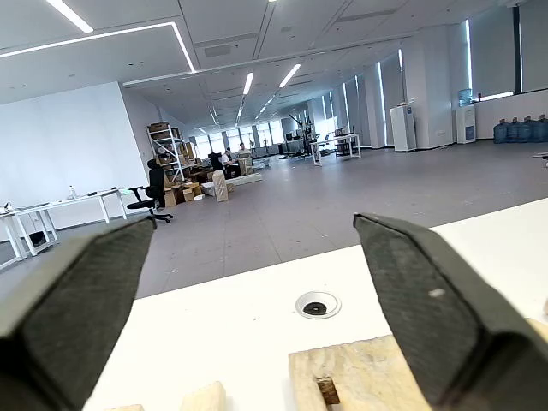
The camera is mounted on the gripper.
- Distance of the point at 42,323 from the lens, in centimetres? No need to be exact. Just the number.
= 5
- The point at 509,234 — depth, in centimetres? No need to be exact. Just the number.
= 45
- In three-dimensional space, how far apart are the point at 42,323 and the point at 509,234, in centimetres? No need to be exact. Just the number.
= 61
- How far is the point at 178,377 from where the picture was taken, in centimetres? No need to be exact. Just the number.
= 28
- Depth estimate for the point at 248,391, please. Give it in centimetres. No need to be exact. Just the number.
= 24
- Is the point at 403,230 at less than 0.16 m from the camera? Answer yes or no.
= Yes.
